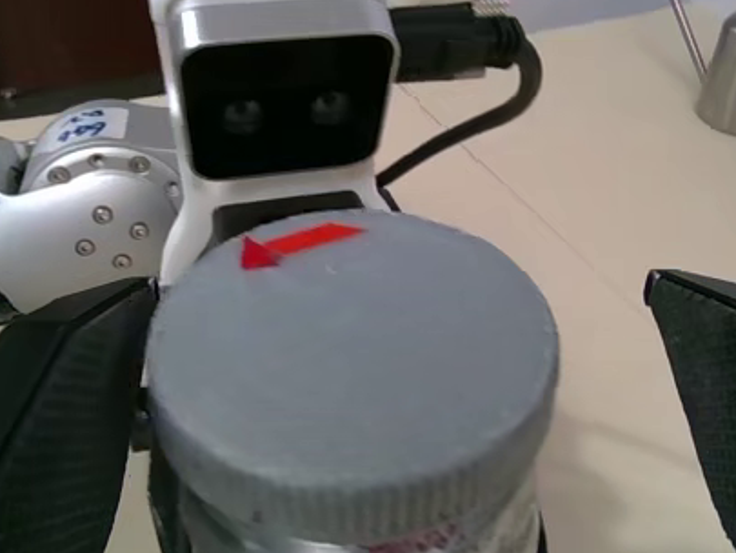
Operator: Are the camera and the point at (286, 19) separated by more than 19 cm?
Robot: no
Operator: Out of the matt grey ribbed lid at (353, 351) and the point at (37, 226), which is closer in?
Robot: the matt grey ribbed lid at (353, 351)
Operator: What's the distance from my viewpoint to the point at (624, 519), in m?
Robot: It's about 0.32 m away.
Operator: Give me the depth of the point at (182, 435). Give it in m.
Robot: Approximately 0.07 m.
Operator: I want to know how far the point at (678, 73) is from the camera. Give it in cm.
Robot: I'd say 67 cm.
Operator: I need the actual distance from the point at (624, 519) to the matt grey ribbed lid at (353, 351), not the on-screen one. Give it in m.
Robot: They're about 0.28 m apart.
